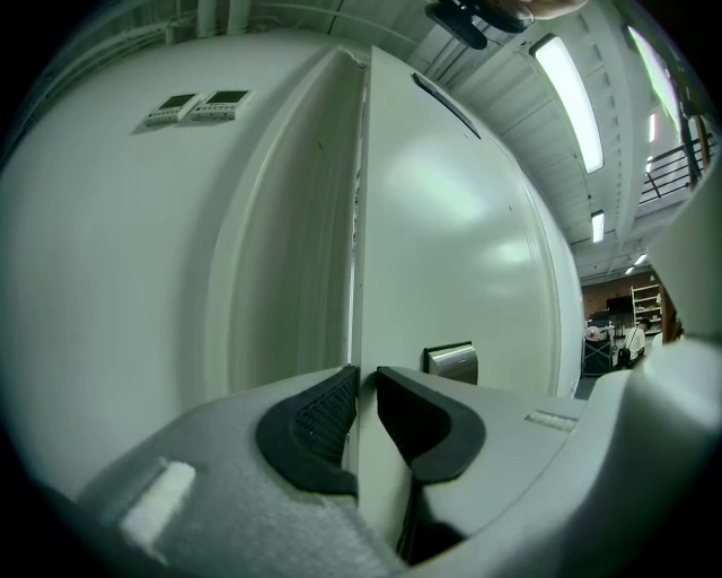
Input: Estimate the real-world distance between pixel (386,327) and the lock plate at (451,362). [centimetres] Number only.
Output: 7.0
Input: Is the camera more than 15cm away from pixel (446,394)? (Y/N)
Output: N.
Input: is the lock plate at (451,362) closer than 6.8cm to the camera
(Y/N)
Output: N.
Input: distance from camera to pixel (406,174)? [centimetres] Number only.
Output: 14.9
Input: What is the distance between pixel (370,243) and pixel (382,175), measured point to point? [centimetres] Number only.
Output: 7.1
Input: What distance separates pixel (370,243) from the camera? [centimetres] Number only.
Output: 12.6
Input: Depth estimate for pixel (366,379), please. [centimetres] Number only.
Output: 11.2
